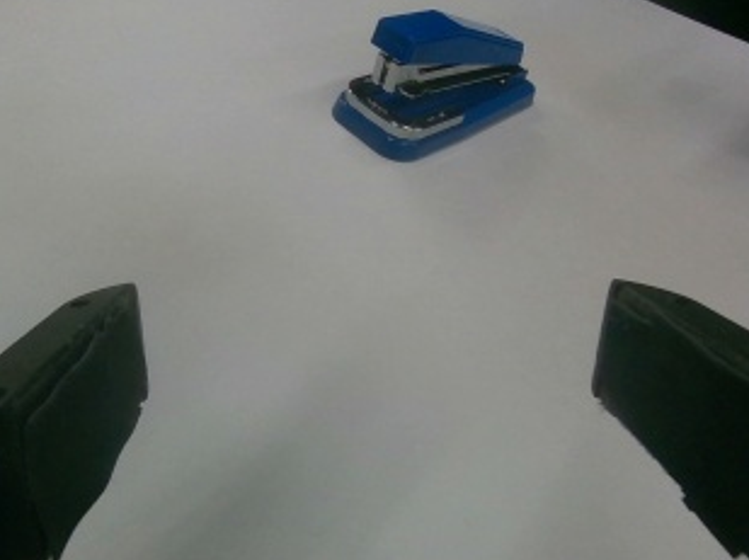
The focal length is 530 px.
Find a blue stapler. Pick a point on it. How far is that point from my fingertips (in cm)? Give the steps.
Where the fingertips would meet: pixel (362, 309), depth ~ 11.4 cm
Blue stapler: pixel (444, 86), depth ~ 27.5 cm
Ahead = object depth - fingertip depth = 27.5 - 11.4 = 16.1 cm
Right of the fingertips ~ 5.7 cm
Down from the fingertips ~ -10.6 cm
Total distance = sqrt(ahead**2 + right**2 + down**2) = sqrt(16.1**2 + 5.7**2 + (-10.6)**2) = 20.1 cm
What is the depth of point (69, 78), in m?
0.272
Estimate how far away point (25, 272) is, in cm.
18.8
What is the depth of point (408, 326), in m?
0.198
